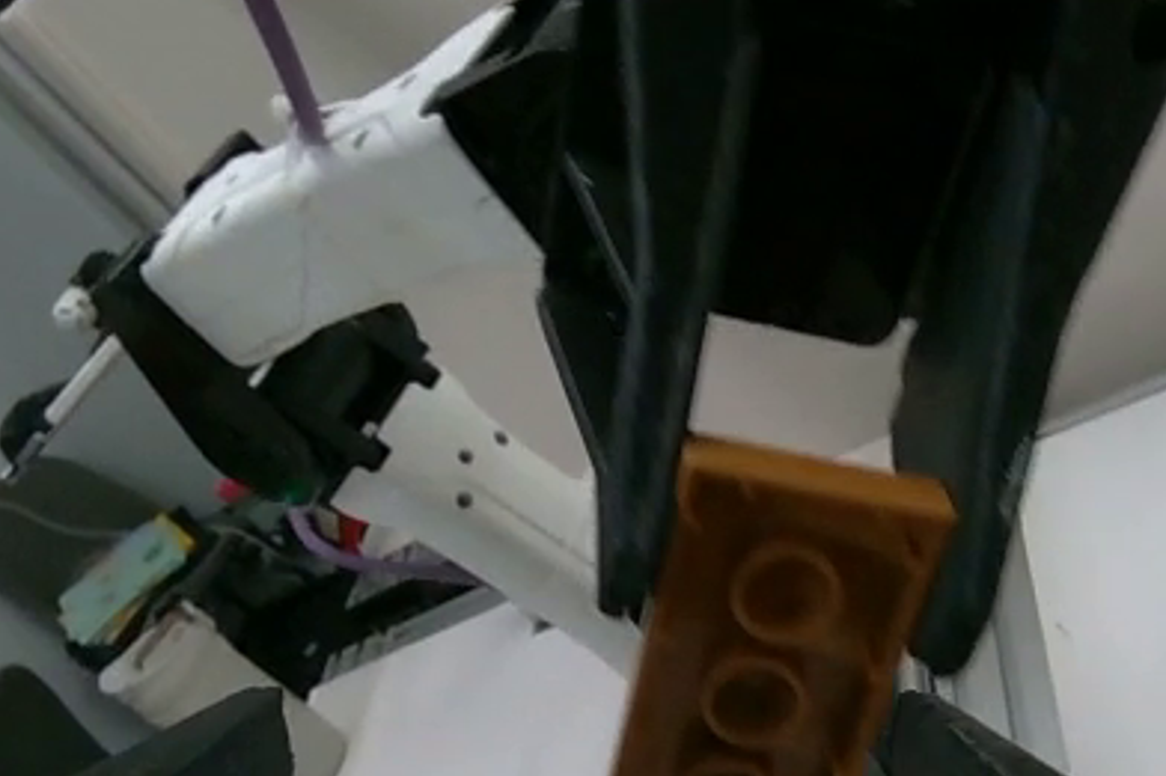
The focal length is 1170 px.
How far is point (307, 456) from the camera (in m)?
0.470
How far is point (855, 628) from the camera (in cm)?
13.9
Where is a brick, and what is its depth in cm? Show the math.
Pixel: (768, 673)
Edges: (641, 649), (888, 704)
Size in pixels = √((888 − 641)² + (704 − 649)²) = 253 px
Real size ≈ 3.1 cm
Distance from the camera = focal length × real size / size in pixels = 1170 × 3.1 / 253 = 14.3 cm
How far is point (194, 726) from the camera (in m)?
0.128
